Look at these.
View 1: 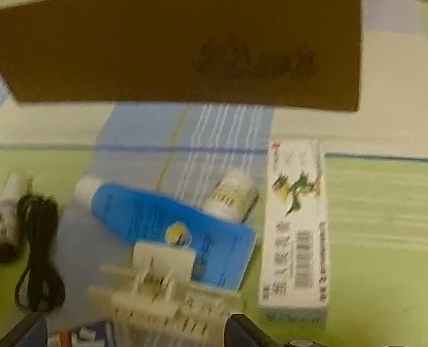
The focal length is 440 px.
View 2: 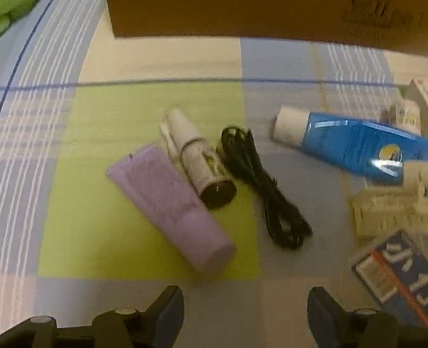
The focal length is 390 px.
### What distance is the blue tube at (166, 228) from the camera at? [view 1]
279 mm

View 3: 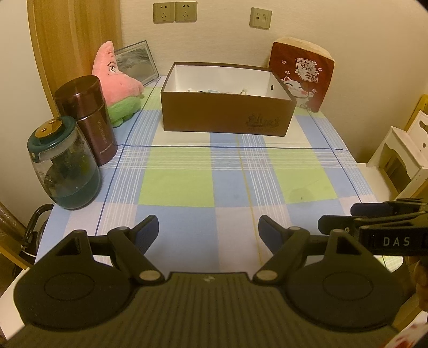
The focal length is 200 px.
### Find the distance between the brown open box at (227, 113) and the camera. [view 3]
483 mm

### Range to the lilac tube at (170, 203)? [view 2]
241 mm

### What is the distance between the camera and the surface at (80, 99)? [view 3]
312 mm

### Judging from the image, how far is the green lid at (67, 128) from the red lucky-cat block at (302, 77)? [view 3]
705 mm

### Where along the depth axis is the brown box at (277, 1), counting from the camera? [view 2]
317 mm

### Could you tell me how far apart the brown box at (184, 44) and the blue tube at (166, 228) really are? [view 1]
146 mm

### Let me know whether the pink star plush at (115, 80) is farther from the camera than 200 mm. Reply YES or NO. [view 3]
YES

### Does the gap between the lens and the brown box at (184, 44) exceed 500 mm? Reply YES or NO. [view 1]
NO

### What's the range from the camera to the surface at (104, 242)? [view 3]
84 mm

